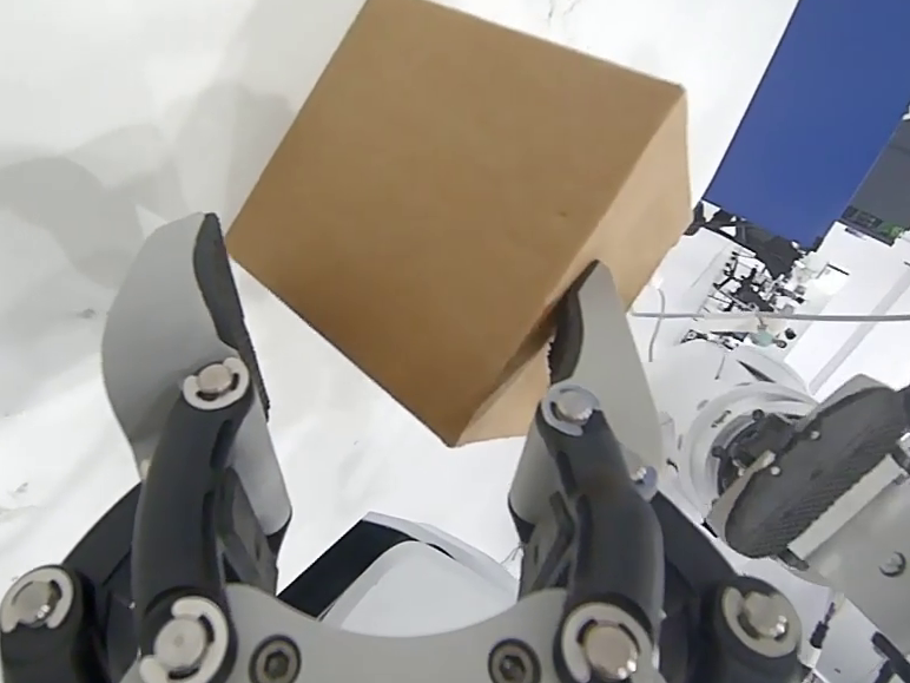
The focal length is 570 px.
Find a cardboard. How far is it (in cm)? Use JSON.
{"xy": [454, 169], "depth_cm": 12.4}
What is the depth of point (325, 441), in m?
0.252
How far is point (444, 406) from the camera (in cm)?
12.0
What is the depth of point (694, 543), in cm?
7.8
